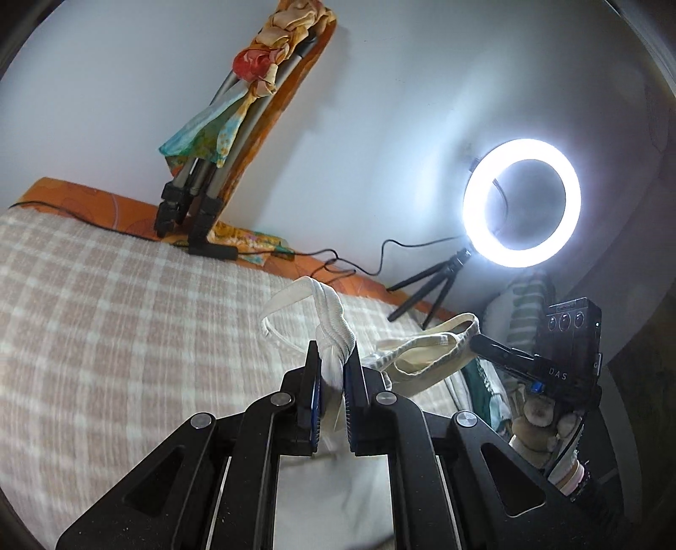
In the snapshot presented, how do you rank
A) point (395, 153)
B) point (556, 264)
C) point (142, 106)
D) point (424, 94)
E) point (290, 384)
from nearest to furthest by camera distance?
point (290, 384) → point (142, 106) → point (424, 94) → point (395, 153) → point (556, 264)

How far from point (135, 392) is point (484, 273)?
0.86 metres

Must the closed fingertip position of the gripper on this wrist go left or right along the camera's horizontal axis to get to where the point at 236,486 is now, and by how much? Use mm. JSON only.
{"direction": "left", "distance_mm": 22}

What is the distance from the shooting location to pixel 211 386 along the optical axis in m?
0.21

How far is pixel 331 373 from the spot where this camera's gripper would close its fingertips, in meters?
0.03

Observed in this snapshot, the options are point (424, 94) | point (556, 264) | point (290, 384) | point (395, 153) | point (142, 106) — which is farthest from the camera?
point (556, 264)

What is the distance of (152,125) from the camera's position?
0.23 meters

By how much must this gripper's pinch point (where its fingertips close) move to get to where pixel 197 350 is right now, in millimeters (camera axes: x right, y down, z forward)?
(-130, 32, 90)

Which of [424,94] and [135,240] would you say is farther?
[424,94]

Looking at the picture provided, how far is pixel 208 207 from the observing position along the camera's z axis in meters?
0.28

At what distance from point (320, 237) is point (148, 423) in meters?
0.38

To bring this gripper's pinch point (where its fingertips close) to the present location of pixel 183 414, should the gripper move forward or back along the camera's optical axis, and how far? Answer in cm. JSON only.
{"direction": "forward", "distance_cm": 4.1}

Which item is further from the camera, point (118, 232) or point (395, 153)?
point (395, 153)

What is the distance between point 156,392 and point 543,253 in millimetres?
641

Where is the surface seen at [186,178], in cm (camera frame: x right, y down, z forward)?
(-16.8, -11.8, 24.9)

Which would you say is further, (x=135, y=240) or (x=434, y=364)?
(x=135, y=240)

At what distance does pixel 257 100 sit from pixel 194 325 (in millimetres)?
242

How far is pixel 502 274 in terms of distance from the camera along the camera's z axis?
0.77 metres

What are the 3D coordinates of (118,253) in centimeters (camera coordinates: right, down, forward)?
(-24.3, -3.2, 22.1)

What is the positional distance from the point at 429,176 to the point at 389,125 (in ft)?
0.42

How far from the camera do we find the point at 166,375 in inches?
7.24

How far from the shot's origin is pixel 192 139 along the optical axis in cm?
20.3

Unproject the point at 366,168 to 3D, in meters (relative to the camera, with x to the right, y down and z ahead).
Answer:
(0.051, -0.173, 0.372)

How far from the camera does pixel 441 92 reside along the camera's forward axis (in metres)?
0.29

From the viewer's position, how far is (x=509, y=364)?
0.20m

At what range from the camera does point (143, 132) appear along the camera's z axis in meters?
0.23

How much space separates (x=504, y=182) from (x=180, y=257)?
21.62 inches
